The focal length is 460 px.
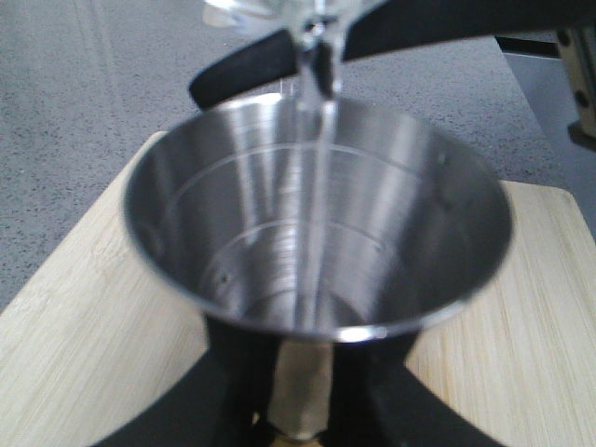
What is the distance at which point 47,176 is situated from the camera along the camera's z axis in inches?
11.91

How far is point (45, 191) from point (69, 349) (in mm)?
140

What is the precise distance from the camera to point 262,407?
79mm

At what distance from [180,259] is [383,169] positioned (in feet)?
0.181

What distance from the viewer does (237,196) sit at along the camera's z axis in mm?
122

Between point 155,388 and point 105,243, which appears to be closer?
point 155,388

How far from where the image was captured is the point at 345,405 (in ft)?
0.245

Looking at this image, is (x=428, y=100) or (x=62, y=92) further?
(x=428, y=100)

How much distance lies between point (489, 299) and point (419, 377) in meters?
0.060

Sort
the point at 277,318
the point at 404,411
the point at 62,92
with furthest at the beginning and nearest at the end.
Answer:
the point at 62,92 > the point at 277,318 > the point at 404,411

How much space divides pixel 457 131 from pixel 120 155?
0.872 feet

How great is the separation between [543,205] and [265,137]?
227mm

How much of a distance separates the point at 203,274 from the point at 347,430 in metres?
0.054

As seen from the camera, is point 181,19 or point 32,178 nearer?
point 32,178

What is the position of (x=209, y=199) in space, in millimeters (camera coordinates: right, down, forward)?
(-22, -1, 113)

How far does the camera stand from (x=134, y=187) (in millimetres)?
83

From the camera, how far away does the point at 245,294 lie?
142 mm

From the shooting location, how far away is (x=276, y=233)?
139 mm

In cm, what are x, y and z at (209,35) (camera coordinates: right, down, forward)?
(-9.8, -18.8, 51.4)

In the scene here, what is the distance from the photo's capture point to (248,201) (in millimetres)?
126

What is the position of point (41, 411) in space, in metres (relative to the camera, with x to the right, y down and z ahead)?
(-0.093, 0.075, 0.168)

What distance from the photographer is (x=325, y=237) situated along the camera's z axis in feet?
0.477

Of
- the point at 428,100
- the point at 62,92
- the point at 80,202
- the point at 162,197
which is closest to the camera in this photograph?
the point at 162,197
